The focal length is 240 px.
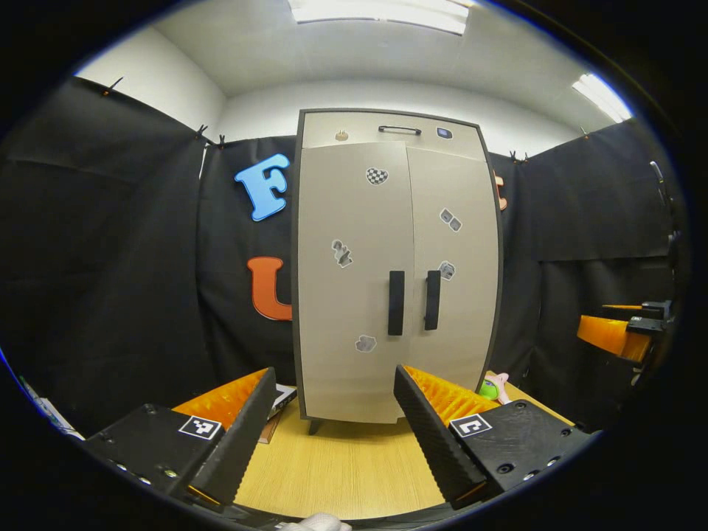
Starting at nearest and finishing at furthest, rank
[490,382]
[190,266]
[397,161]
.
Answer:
[397,161]
[490,382]
[190,266]

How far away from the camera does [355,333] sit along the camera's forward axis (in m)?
0.455

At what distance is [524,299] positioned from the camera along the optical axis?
3.229 feet

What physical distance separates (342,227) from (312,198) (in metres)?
0.106

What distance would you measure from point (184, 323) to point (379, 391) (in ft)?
2.713

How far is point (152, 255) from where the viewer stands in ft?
2.144

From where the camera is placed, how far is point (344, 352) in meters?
0.463

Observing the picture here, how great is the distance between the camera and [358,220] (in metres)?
0.440

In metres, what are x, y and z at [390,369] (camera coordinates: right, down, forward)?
(0.079, 0.248, 0.447)

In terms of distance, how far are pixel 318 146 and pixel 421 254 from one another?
0.380 metres

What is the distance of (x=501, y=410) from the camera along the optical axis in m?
0.069

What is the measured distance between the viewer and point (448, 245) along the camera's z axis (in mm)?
471

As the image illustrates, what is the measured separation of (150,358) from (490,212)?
4.056ft

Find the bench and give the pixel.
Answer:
(342, 464)

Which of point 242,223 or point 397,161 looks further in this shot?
point 242,223

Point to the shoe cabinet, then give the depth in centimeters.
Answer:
[395, 273], 43.1 centimeters

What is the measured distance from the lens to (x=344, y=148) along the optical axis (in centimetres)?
44.6

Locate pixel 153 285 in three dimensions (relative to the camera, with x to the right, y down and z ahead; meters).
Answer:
(-0.760, 0.083, 0.652)

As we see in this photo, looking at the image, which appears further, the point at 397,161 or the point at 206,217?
the point at 206,217
